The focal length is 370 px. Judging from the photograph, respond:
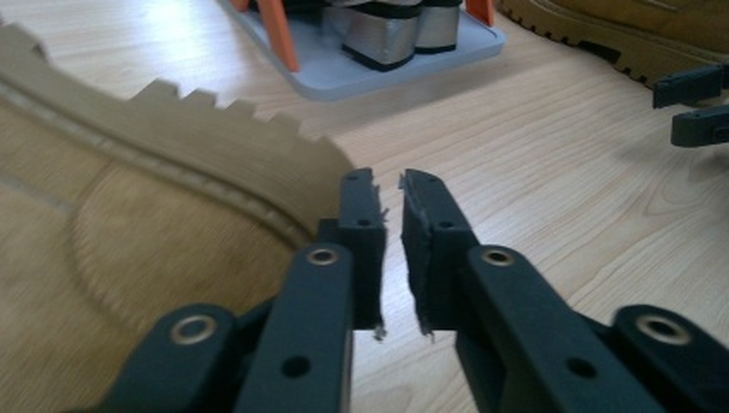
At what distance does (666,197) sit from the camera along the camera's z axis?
0.28m

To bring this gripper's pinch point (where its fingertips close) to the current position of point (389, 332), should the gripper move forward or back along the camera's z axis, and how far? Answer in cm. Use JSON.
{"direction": "forward", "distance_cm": 8.1}

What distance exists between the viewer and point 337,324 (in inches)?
2.22

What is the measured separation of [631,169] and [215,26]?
38.4 centimetres

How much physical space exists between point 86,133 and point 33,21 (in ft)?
0.93

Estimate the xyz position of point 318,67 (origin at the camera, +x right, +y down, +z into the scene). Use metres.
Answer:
(-0.038, -0.116, 0.313)

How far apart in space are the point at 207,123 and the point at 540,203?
220mm

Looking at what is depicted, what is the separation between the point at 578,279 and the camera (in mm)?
224

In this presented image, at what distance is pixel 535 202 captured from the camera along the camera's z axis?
261 millimetres

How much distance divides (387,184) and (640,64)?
32.7 centimetres

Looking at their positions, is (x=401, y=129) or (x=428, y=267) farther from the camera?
(x=401, y=129)

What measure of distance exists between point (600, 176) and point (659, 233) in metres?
0.06

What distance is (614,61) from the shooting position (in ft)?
1.34

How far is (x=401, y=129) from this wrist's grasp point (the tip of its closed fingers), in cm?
19.2

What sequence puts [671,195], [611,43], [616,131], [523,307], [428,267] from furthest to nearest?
[611,43], [616,131], [671,195], [428,267], [523,307]

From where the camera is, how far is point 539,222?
24.9 centimetres

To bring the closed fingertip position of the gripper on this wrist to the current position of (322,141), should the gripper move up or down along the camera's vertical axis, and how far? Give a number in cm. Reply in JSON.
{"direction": "up", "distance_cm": 2.0}

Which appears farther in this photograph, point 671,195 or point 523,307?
point 671,195

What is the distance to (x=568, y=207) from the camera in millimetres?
262

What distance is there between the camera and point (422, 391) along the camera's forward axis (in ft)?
0.57

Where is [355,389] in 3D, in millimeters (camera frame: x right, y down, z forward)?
(-4, 84, 170)

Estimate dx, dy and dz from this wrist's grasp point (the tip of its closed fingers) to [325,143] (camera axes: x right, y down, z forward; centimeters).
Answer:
(-2.0, -2.0, 3.8)

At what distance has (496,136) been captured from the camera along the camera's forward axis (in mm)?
301

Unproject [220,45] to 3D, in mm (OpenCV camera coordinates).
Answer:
(-127, -142, 329)

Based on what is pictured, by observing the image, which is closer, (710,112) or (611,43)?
(710,112)

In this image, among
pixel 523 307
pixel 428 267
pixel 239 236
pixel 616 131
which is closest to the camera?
pixel 523 307
